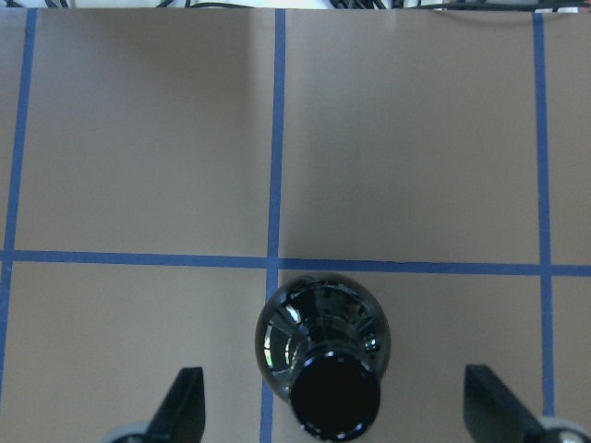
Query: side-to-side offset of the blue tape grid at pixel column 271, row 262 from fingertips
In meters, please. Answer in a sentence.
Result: In the left-right direction, the blue tape grid at pixel column 271, row 262 is displaced from the claw by 0.036 m to the left.
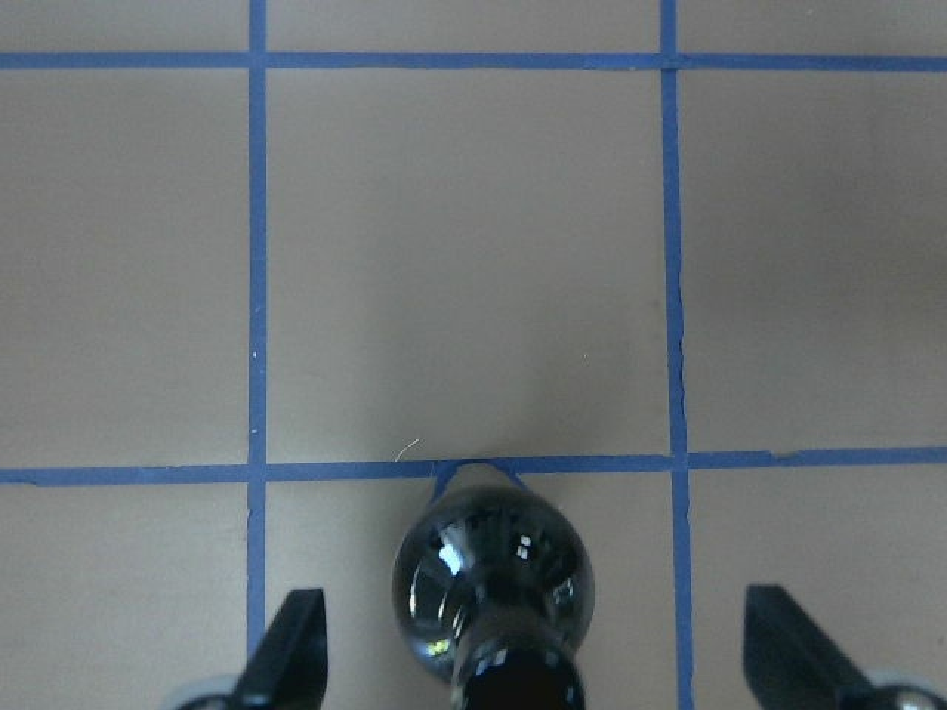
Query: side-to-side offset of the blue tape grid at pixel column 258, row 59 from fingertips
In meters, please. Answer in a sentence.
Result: In the left-right direction, the blue tape grid at pixel column 258, row 59 is displaced from the claw by 0.142 m to the left.
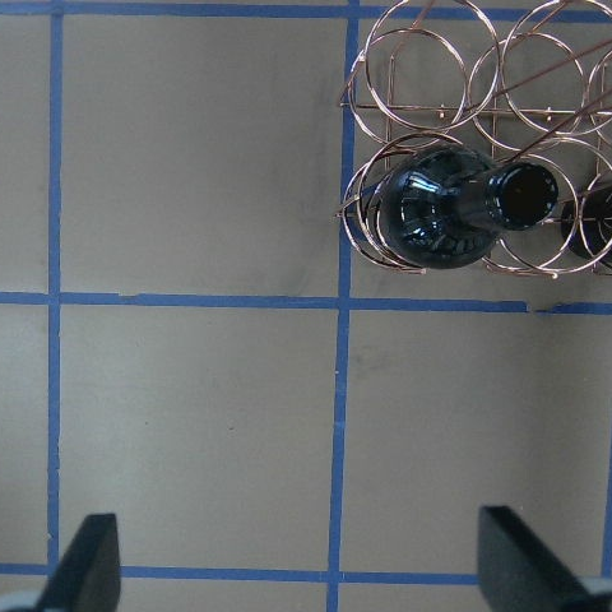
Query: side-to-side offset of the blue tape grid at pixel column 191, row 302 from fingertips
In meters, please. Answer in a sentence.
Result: In the left-right direction, the blue tape grid at pixel column 191, row 302 is displaced from the claw by 0.062 m to the left.
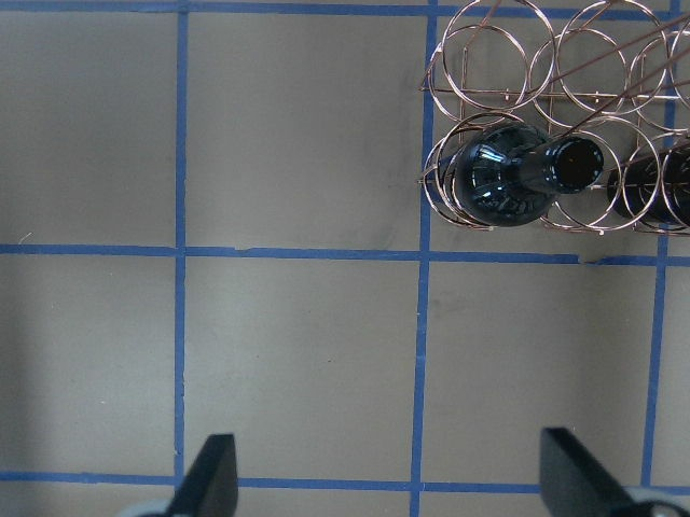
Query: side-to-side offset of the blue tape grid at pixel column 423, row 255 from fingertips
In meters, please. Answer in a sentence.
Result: In the left-right direction, the blue tape grid at pixel column 423, row 255 is displaced from the claw by 0.063 m to the right.
